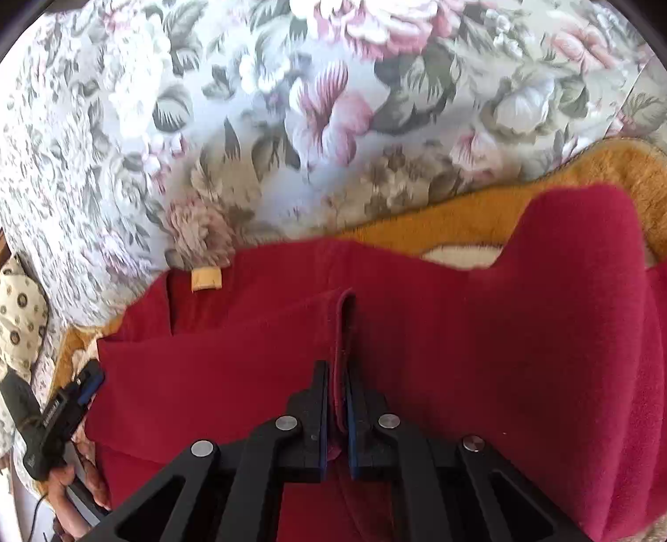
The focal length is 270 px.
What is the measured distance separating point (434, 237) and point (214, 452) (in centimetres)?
15.9

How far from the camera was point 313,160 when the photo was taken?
0.175 meters

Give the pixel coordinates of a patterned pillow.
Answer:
(15, 314)

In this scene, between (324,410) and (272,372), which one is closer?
(324,410)

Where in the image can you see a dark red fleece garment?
(482, 362)

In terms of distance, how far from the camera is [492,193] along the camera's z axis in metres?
0.157

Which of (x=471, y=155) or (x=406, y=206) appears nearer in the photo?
(x=471, y=155)

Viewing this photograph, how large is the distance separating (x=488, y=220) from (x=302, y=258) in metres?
0.125

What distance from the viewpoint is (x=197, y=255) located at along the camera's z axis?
0.246 meters

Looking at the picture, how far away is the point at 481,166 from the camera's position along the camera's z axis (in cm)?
15.4

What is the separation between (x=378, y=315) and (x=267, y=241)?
0.134 m

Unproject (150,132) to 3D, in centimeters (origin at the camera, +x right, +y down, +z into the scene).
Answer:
(-16.3, -13.1, 18.2)

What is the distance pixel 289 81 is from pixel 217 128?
0.065 m

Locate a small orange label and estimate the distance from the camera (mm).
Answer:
(205, 278), 239 mm

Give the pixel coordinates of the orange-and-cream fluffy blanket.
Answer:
(570,177)

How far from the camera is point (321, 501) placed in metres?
0.080

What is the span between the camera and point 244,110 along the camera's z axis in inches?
6.41

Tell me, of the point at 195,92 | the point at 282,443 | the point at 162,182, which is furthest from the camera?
the point at 162,182

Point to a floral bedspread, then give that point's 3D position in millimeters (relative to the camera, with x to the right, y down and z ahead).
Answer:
(240, 142), at (-67, -96, 176)

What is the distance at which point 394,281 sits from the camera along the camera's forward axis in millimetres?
135

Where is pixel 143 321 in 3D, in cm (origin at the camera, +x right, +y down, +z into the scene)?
(-22.0, 5.3, 25.5)

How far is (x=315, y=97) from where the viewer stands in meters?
0.151
